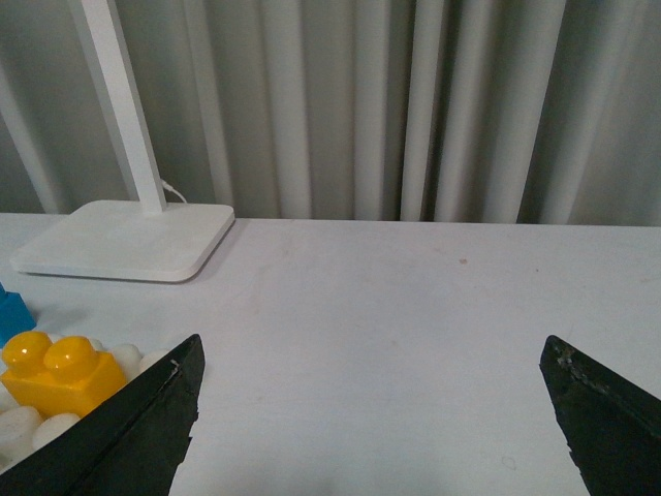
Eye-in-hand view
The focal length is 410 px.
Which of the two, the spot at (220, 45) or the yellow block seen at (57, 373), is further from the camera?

the spot at (220, 45)

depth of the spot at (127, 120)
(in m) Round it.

0.46 m

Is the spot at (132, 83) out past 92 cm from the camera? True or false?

false

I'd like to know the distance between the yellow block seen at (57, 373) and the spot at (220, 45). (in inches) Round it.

16 in

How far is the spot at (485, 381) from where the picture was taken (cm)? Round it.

31 cm

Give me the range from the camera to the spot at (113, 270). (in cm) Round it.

43 cm

